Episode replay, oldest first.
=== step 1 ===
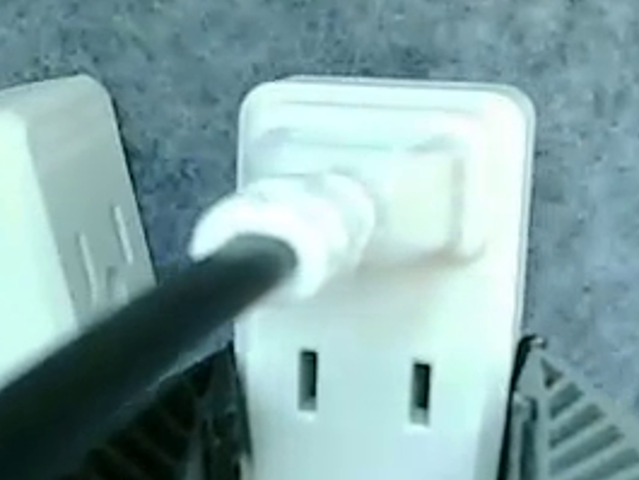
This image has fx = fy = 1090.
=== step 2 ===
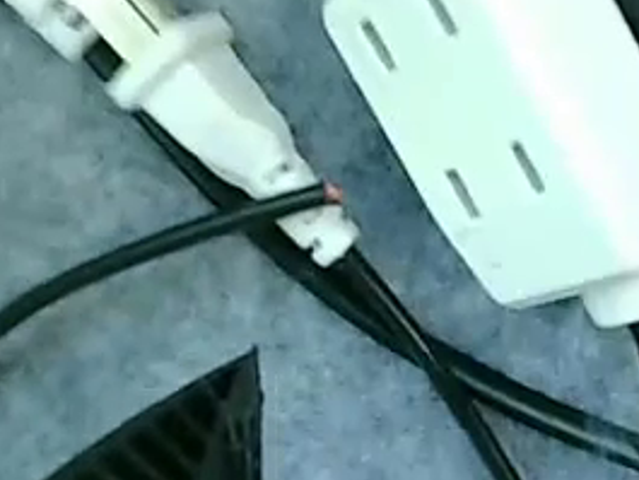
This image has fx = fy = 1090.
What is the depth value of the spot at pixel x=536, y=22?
The depth of the spot at pixel x=536, y=22 is 12.6 cm.
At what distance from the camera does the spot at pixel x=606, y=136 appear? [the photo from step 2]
The camera depth at the spot at pixel x=606, y=136 is 12.7 cm.
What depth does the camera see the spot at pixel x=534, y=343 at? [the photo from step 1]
Relative to the camera, the spot at pixel x=534, y=343 sits at a depth of 12.5 cm.
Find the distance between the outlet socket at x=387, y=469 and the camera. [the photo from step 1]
The outlet socket at x=387, y=469 is at a depth of 12.2 cm.
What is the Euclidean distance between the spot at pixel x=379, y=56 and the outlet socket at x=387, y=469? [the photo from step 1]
The estimated distance from the outlet socket at x=387, y=469 to the spot at pixel x=379, y=56 is 4.9 cm.
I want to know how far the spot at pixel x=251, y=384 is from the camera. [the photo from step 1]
The spot at pixel x=251, y=384 lies at roughly 12.4 cm from the camera.
